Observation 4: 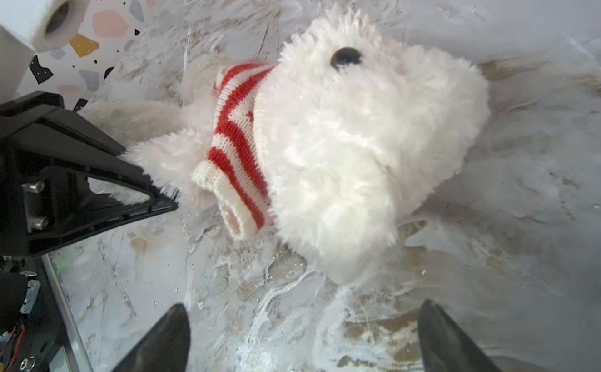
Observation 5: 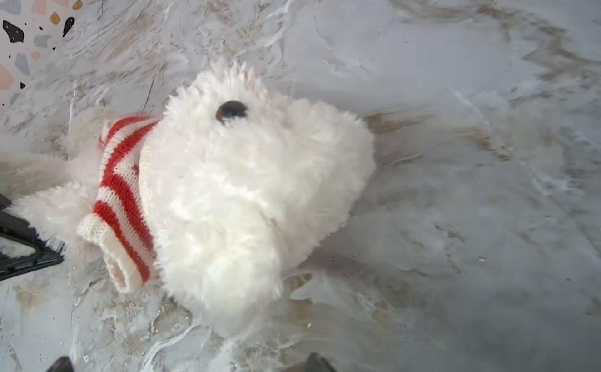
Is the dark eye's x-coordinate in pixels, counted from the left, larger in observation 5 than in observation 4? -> no
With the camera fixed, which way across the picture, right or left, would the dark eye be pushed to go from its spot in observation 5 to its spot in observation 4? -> right
